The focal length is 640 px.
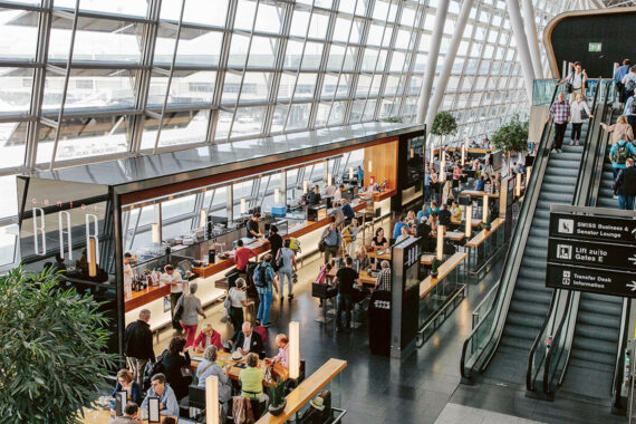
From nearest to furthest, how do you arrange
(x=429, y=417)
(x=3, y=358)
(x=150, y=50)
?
1. (x=3, y=358)
2. (x=429, y=417)
3. (x=150, y=50)

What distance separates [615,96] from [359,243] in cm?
758

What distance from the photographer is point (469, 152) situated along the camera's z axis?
3213 cm

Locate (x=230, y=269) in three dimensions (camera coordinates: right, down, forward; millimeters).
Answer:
(-1773, 1159, 12946)

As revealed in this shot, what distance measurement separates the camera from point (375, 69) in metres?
22.7

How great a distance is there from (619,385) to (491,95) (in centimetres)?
3200

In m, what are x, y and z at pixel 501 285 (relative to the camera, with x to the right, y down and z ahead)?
(3.13, 1.24, 10.97)

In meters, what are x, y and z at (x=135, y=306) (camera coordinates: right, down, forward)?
(-2.97, 1.53, 10.44)

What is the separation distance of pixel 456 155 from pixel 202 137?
17736mm

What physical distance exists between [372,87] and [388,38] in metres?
1.85

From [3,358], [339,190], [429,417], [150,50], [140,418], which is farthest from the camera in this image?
[339,190]

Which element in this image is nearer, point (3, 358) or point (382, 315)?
point (3, 358)

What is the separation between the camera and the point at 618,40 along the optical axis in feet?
78.5

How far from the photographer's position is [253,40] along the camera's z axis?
16250 mm

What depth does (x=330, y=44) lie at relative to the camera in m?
19.3

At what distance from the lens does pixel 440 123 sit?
2681 cm

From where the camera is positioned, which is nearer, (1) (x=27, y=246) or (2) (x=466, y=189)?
(1) (x=27, y=246)

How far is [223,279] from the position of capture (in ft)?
40.8

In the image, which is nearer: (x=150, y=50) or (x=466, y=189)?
(x=150, y=50)

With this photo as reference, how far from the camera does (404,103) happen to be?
85.5 feet

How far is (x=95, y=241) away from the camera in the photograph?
853cm

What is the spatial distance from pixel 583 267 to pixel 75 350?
5568 millimetres

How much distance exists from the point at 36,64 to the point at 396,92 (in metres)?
16.5
